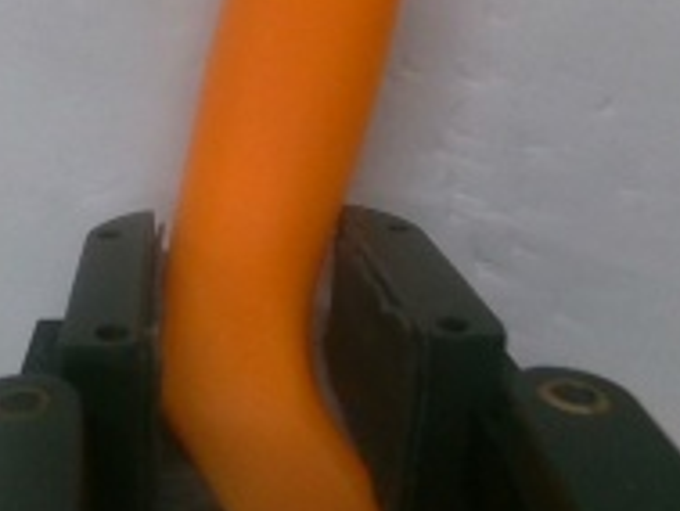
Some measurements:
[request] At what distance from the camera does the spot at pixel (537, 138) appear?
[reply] I'd say 121 millimeters.
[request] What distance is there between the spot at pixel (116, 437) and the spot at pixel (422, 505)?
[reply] I get 29 millimeters.
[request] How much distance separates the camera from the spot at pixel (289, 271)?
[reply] Estimated at 87 millimeters.
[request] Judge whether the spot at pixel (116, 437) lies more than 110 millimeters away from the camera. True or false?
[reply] false
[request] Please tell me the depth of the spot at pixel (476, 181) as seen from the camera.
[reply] The depth is 118 millimeters.
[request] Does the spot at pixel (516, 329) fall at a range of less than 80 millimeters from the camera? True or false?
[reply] false
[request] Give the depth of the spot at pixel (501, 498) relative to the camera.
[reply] It's roughly 72 millimeters from the lens.
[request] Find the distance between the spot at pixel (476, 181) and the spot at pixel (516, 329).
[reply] It comes to 22 millimeters.
